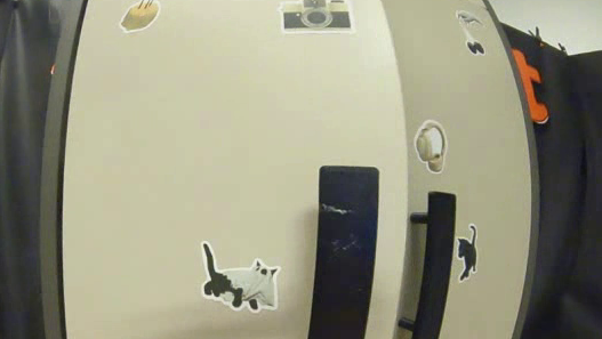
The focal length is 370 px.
Tell me if the surface at (207,184) is nearer to the camera than 74 millimetres. no
How far is the surface at (207,184) away from the surface at (19,182) (millimetres)? Leave out the unit. 516
depth check: the surface at (9,233) vs the surface at (197,77), which is farther surface at (9,233)
I need to know if the surface at (208,104) is closer than 100 millimetres to the camera. no
The surface at (177,86) — depth (millimetres)? Leave out the unit. 181
Which is farther out, the surface at (206,67) or the surface at (19,182)? surface at (19,182)
